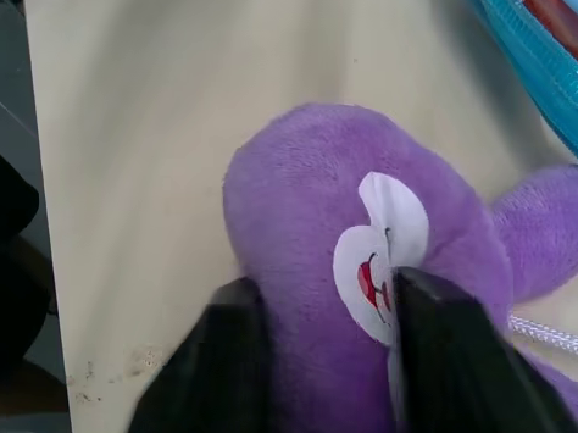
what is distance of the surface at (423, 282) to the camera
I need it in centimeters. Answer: Maybe 8.4 cm.
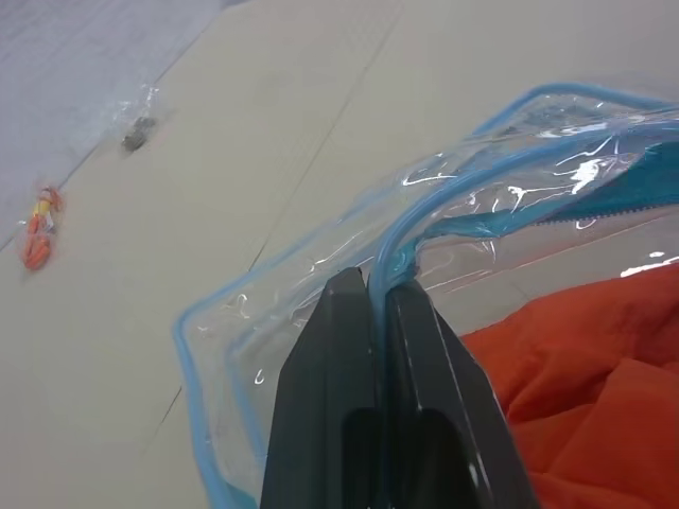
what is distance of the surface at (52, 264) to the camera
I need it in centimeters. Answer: Maybe 40.0 cm.
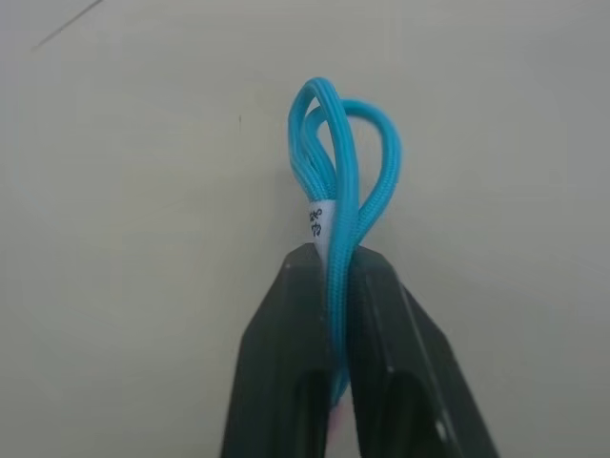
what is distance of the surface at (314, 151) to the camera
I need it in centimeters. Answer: Maybe 10.0 cm.
